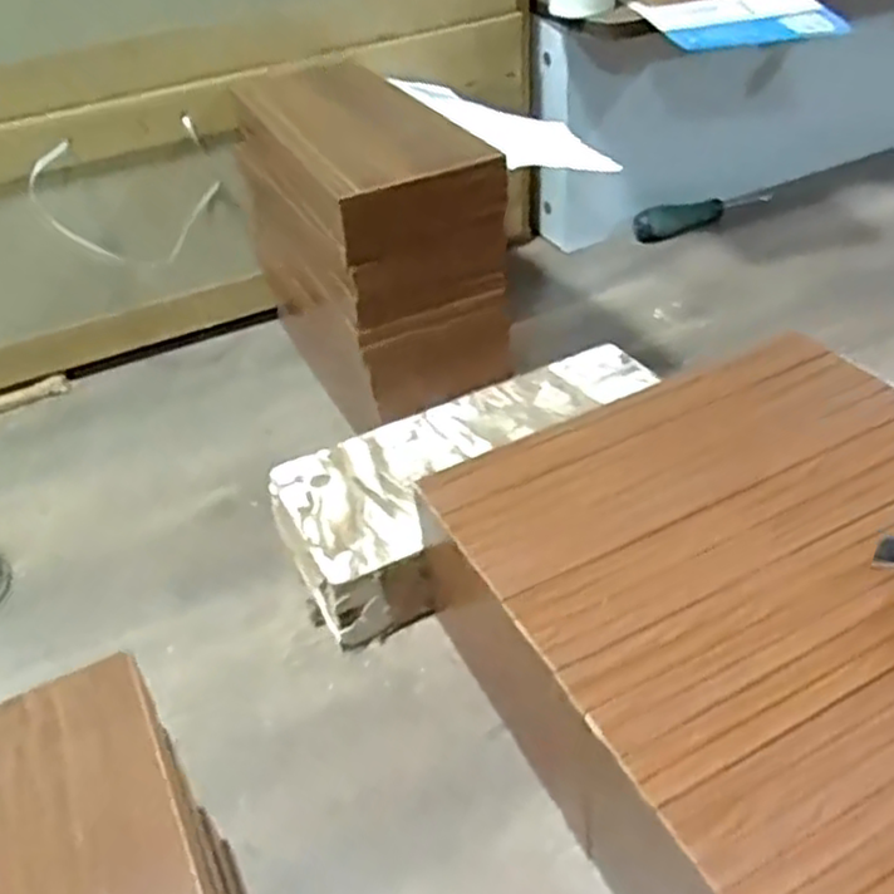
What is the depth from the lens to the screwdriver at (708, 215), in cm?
95.1
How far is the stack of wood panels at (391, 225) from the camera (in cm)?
67.7
